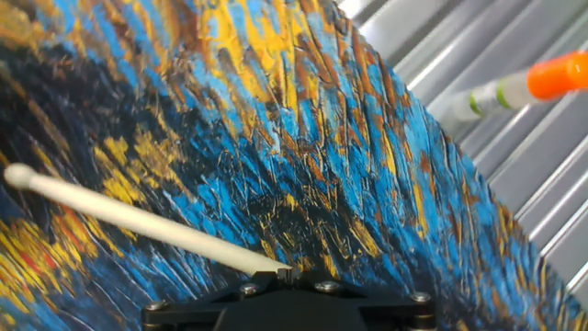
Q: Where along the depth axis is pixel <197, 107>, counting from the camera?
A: Close to 28.7 cm.
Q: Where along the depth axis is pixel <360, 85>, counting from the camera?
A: Close to 31.0 cm.
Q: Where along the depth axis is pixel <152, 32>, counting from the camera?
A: Close to 28.2 cm.
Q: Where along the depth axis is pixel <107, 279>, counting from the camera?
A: Close to 27.4 cm.
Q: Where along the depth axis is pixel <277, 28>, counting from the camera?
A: Close to 29.8 cm.
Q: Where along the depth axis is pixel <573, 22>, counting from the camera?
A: Close to 34.8 cm.
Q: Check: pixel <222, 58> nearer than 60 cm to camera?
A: yes
